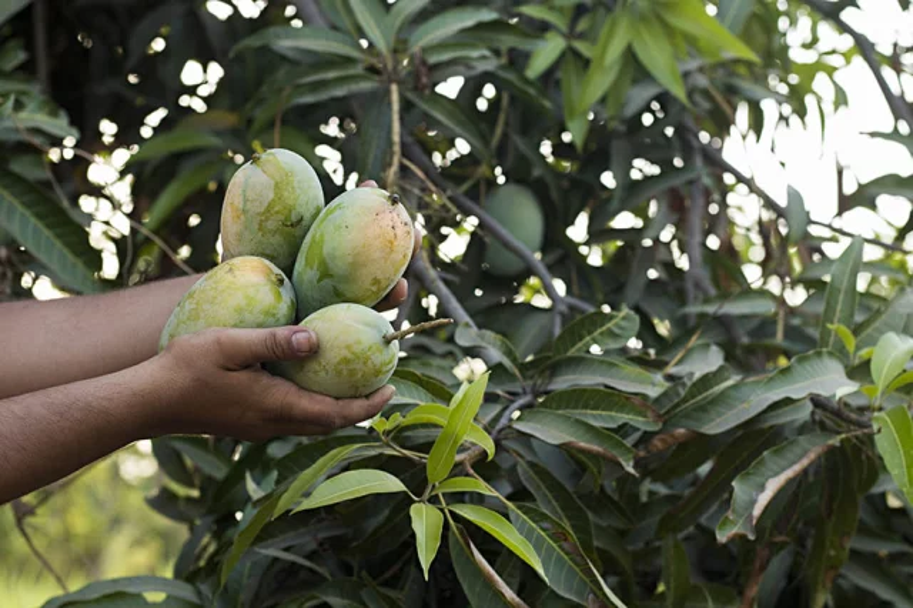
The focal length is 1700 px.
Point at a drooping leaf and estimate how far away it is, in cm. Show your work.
Pixel: (769, 481)
Edge pixels: (716, 534), (828, 433)
Apparent size = √((828 − 716)² + (534 − 433)²) = 151 px
Actual size ≈ 13.0 cm
Depth = focal length × actual size ÷ apparent size = 1700 × 13.0 ÷ 151 = 146.4 cm
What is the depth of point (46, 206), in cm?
180.3
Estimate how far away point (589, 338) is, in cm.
159.3
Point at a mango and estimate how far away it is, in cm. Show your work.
Pixel: (234, 299)
Edge pixels: (161, 331), (290, 283)
Apparent size = √((290 − 161)² + (331 − 283)²) = 138 px
Actual size ≈ 9.4 cm
Depth = focal length × actual size ÷ apparent size = 1700 × 9.4 ÷ 138 = 115.8 cm
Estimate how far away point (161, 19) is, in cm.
214.2
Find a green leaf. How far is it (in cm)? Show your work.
Pixel: (761, 394)
Edge pixels: (668, 426), (842, 366)
Apparent size = √((842 − 668)² + (426 − 366)²) = 184 px
Actual size ≈ 16.3 cm
Depth = focal length × actual size ÷ apparent size = 1700 × 16.3 ÷ 184 = 150.6 cm
